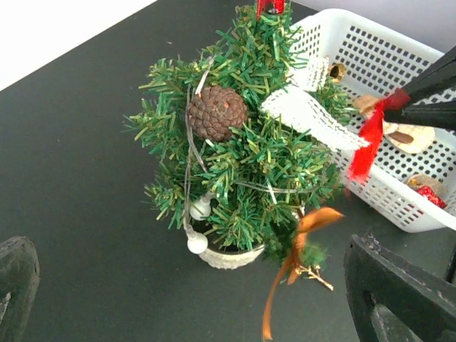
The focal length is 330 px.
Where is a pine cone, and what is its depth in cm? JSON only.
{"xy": [218, 110], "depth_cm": 20.6}
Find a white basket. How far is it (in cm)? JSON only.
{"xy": [380, 58], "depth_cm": 53.9}
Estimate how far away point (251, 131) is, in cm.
20.1
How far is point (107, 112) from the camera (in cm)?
56.4
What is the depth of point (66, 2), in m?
0.617
